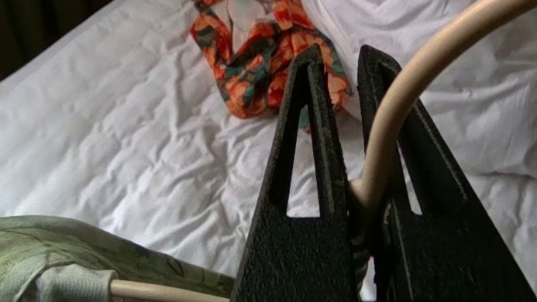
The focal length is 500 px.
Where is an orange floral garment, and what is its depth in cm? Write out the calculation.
Location: (250, 70)
Edge pixels: (213, 72), (311, 23)
Apparent span = sqrt((311 - 213)**2 + (72 - 23)**2) = 110 px
Physical span ~ 21.9 cm
Depth = focal length * physical span / apparent span = 500 * 21.9 / 110 = 99.5 cm
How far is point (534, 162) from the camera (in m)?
0.911
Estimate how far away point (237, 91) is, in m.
0.949
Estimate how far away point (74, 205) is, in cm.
78.3
